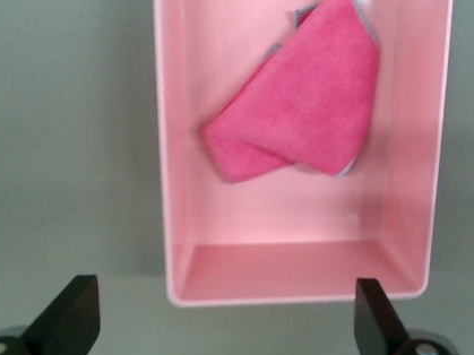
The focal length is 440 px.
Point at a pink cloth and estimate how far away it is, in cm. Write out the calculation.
Pixel: (301, 110)
Edge pixels: (246, 179), (373, 39)
Size in the image = √((373 − 246)² + (179 − 39)²) = 189 px
Real size ≈ 19.4 cm
Distance from the camera = focal length × real size / size in the image = 440 × 19.4 / 189 = 45.2 cm
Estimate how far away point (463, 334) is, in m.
0.540
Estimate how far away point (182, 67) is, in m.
0.446
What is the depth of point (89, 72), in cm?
44.6
